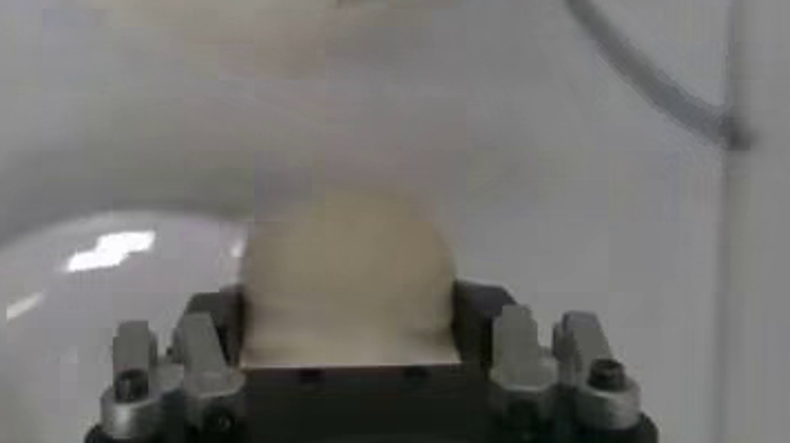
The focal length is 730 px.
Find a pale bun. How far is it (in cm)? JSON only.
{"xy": [348, 269], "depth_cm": 22.2}
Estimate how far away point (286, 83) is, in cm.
42.6
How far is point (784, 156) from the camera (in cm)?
47.7
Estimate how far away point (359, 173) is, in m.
0.428
